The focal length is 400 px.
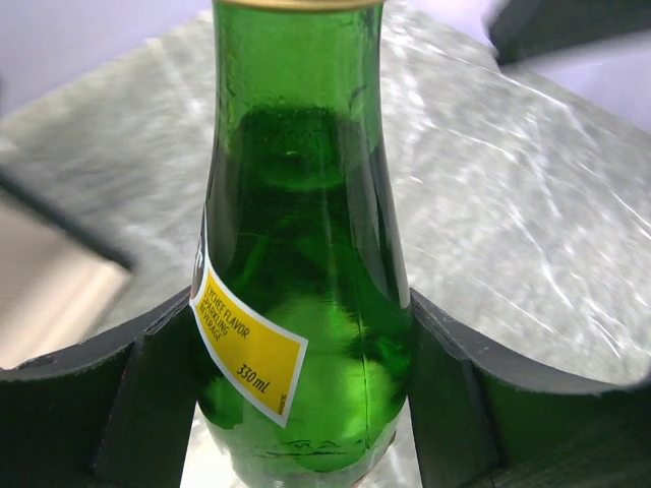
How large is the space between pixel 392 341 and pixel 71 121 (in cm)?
54.0

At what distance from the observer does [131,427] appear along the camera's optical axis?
0.273ft

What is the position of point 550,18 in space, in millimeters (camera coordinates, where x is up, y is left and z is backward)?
(91, -90, -157)

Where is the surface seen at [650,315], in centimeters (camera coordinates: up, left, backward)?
(-6.6, -31.1, -37.6)

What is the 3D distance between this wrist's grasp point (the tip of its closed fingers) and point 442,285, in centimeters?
26.9

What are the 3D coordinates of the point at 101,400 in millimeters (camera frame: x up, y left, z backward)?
(-28, 41, -72)

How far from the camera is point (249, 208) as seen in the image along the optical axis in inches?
2.98

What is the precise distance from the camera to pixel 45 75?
0.498 meters

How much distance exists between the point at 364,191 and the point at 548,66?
59.1 cm

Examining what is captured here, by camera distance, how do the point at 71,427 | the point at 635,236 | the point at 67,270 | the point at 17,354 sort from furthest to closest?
the point at 635,236 > the point at 67,270 > the point at 17,354 > the point at 71,427

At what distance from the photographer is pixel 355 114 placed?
0.071 metres

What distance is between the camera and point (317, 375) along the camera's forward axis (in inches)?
3.42

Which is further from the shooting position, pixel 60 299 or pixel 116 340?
pixel 60 299

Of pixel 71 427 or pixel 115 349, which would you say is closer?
pixel 71 427

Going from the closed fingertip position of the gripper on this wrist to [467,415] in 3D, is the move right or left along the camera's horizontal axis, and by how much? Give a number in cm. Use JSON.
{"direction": "right", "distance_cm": 3.4}

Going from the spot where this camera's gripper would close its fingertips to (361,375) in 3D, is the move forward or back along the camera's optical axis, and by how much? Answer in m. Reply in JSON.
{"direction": "back", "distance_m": 0.056}

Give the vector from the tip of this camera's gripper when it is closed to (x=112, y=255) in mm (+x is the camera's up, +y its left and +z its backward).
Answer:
(9, 192, -221)

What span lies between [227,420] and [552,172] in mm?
475

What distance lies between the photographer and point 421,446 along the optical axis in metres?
0.113

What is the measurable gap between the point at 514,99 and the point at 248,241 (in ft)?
1.777

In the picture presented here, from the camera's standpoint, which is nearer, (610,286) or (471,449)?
(471,449)

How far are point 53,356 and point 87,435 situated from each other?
2.1cm

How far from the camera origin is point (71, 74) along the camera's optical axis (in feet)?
1.702

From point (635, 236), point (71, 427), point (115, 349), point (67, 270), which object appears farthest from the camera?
point (635, 236)

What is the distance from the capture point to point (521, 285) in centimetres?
38.9

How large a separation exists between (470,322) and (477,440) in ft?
1.048

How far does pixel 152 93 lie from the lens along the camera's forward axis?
1.675 feet
